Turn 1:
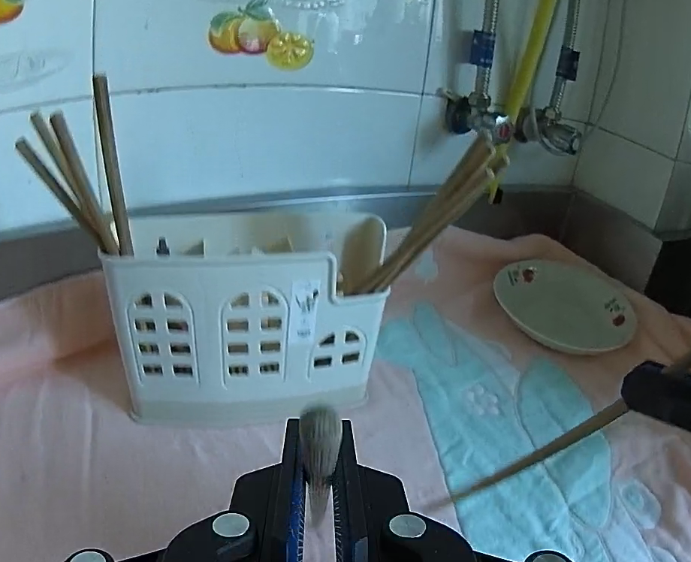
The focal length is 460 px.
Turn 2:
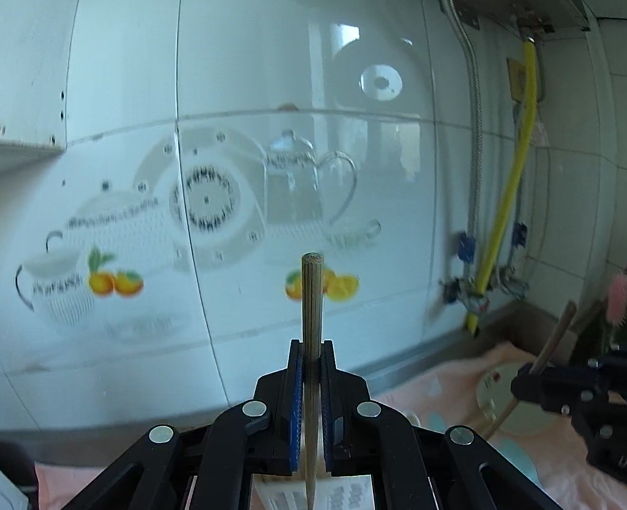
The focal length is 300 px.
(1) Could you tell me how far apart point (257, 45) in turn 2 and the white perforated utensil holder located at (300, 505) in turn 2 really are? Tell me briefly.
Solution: I'd say 504mm.
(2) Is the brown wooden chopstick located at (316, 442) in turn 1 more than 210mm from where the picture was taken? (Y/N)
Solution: N
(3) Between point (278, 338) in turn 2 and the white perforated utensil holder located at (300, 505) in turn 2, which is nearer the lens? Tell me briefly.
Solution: The white perforated utensil holder located at (300, 505) in turn 2 is nearer the lens.
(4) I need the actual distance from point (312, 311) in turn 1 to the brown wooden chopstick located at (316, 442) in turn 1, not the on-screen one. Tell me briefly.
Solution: The distance is about 193mm.
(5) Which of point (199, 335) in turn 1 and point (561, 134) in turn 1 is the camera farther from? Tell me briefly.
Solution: Probably point (561, 134) in turn 1.
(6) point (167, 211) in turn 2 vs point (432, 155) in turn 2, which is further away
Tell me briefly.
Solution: Point (432, 155) in turn 2, by depth.
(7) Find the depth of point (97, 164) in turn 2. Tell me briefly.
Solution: Depth: 234mm.
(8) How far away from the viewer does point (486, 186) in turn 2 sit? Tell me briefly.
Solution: I'd say 446mm.
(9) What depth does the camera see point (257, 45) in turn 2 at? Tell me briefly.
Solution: Roughly 263mm from the viewpoint.
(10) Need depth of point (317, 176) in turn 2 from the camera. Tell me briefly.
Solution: I'd say 332mm.
